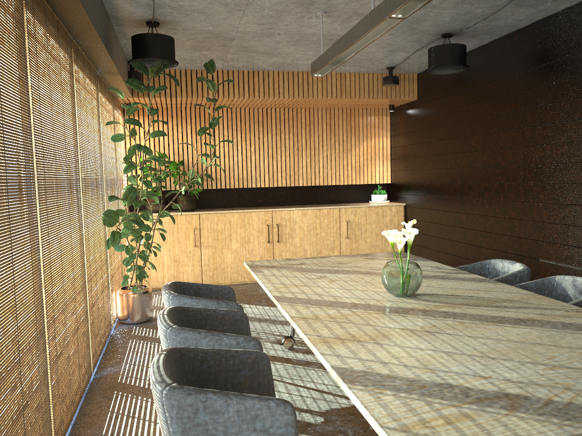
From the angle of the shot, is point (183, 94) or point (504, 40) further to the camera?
point (183, 94)

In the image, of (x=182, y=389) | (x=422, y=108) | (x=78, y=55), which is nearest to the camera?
(x=182, y=389)

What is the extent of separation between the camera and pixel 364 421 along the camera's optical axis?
12.2 ft

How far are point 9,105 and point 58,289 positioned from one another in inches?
55.3

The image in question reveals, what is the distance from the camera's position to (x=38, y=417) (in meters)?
2.93

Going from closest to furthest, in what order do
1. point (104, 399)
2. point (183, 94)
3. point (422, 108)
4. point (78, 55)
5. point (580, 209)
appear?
point (104, 399)
point (78, 55)
point (580, 209)
point (183, 94)
point (422, 108)

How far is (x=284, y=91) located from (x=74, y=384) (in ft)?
18.2

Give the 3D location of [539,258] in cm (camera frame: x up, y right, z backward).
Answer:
(-47, 287, -583)

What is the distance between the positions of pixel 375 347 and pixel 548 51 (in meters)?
4.56

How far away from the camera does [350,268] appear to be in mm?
4787

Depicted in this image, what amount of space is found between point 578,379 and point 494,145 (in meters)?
4.95

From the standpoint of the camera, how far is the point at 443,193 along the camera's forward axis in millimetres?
7875

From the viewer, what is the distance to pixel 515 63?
609 cm

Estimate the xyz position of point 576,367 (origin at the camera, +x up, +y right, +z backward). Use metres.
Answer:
(-0.66, 1.27, -2.24)

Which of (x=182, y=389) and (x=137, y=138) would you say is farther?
(x=137, y=138)

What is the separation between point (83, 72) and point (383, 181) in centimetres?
621

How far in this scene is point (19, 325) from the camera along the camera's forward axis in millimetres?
2658

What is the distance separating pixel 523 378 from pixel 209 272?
6.81 m

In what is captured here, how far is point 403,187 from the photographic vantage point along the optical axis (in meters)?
9.23

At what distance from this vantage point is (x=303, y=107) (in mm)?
9061

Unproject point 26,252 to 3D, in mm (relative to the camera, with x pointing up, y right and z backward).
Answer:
(-194, -1490, -2845)

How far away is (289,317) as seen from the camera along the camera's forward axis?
3.19 metres

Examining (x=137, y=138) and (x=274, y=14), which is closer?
(x=274, y=14)
